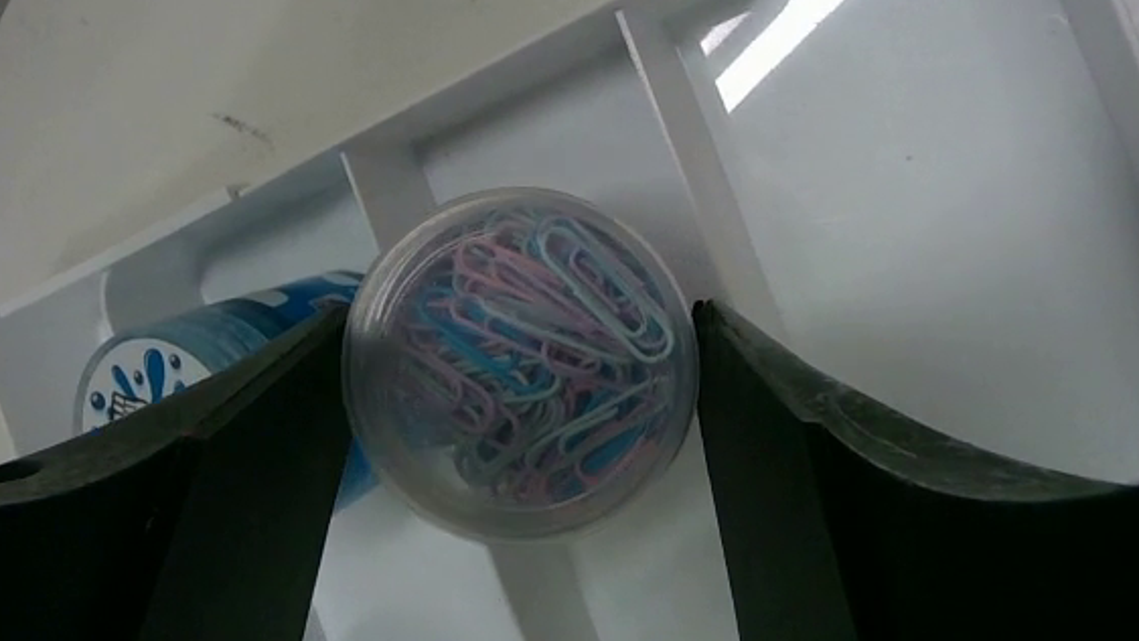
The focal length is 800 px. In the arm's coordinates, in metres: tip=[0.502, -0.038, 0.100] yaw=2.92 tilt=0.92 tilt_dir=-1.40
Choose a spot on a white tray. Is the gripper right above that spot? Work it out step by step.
White tray: pixel (915, 209)
Where the gripper would land: (525, 318)
Error right in the image ≈ 0.063 m
Error up in the image ≈ 0.018 m
Image right, in the arm's axes = (cos(yaw), sin(yaw)) = (cos(2.92), sin(2.92)) = (-0.976, 0.220)
Image up, in the arm's axes = (-sin(yaw), cos(yaw)) = (-0.220, -0.976)
Move = error right × image right + error up × image up = 0.063 × (-0.976, 0.220) + 0.018 × (-0.220, -0.976) = (-0.065, -0.004) m
Target = tip + move = (0.502, -0.038) + (-0.065, -0.004) = (0.437, -0.042) m
Length of the move = √((-0.065)² + (-0.004)²) = 0.065 m
Lined up (within 0.02 m)? 0.065 ≥ 0.02, so no
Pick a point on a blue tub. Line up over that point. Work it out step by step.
Blue tub: pixel (165, 362)
Where the gripper would land: (525, 318)
Error right in the image ≈ -0.087 m
Error up in the image ≈ -0.014 m
Image right, in the arm's axes = (cos(yaw), sin(yaw)) = (cos(2.92), sin(2.92)) = (-0.976, 0.220)
Image up, in the arm's axes = (-sin(yaw), cos(yaw)) = (-0.220, -0.976)
Move = error right × image right + error up × image up = -0.087 × (-0.976, 0.220) + (-0.014) × (-0.220, -0.976) = (0.088, -0.005) m
Target = tip + move = (0.502, -0.038) + (0.088, -0.005) = (0.590, -0.043) m
Length of the move = √(0.088² + (-0.005)²) = 0.088 m
Lined up before moving (within 0.02 m)? 0.088 ≥ 0.02, so no
